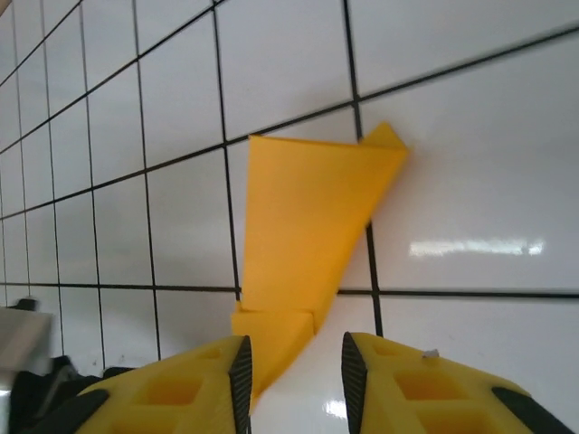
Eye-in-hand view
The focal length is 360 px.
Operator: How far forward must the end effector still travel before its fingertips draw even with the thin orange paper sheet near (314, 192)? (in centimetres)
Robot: Roughly 9.6 centimetres
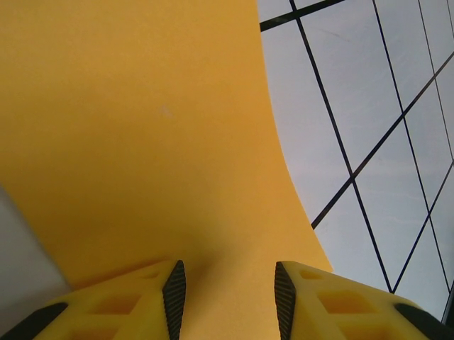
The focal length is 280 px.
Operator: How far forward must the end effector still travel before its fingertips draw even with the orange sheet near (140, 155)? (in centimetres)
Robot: Roughly 1.4 centimetres
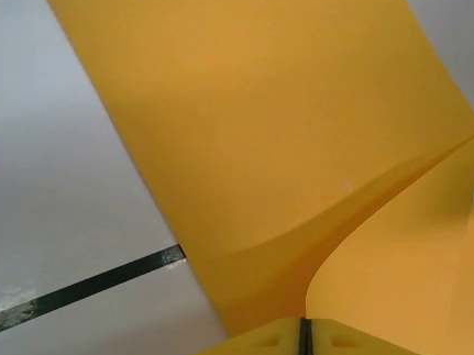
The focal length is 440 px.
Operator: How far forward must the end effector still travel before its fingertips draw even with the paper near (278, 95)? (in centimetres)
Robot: Roughly 5.5 centimetres
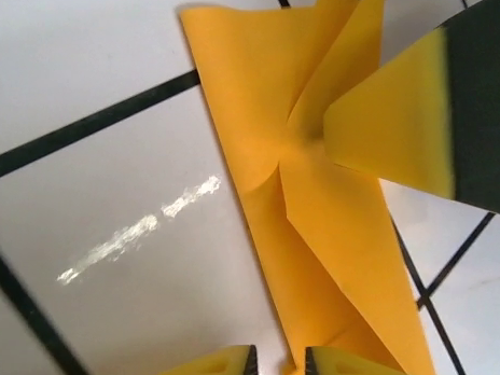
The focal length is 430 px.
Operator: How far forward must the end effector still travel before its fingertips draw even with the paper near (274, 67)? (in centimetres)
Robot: Roughly 5.9 centimetres
